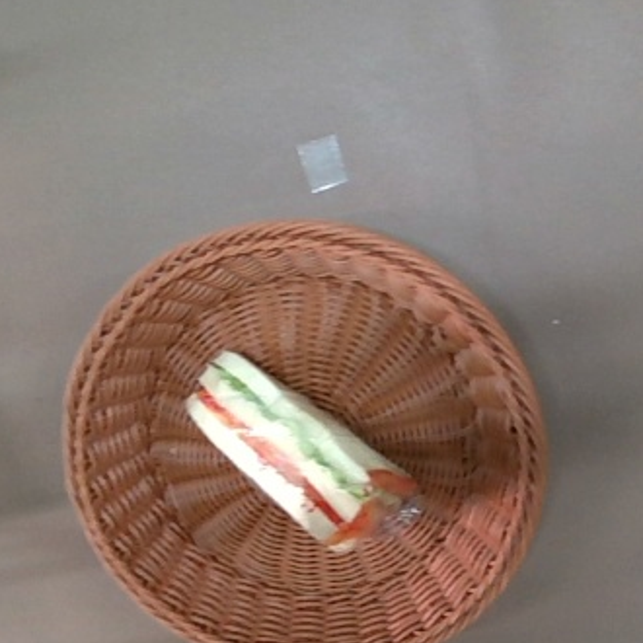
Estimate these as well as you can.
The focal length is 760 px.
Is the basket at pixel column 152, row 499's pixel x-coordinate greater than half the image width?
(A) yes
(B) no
(B)
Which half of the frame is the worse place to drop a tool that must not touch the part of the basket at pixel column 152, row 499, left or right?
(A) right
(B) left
(B)
